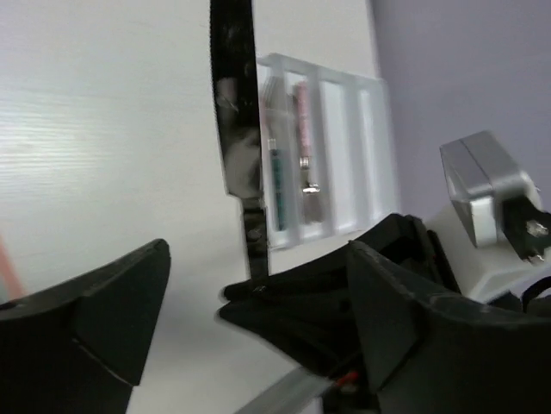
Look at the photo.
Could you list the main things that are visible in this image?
The image shows black gripper fingers, a dark knife-like utensil, a compartmented tray holding some utensils, a pale surface and a silver and white mechanical part.
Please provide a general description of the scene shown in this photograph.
The photograph looks onto a pale surface from a camera mounted near a gripper, whose black fingers hold a long, dark, glossy utensil resembling a knife. Beyond it lies a light-coloured tray divided into compartments, some of which contain utensils. The image is somewhat blurred, and a greyish-purple area is visible on the right.
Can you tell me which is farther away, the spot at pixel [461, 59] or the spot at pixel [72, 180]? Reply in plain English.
Farther: the spot at pixel [461, 59]
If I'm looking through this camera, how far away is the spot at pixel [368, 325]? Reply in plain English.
Somewhere near 118 mm.
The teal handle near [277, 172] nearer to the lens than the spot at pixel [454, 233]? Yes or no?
No.
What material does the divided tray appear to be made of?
It appears to be plastic.
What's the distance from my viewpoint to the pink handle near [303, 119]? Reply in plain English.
Around 514 mm.
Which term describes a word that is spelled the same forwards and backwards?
A palindrome.
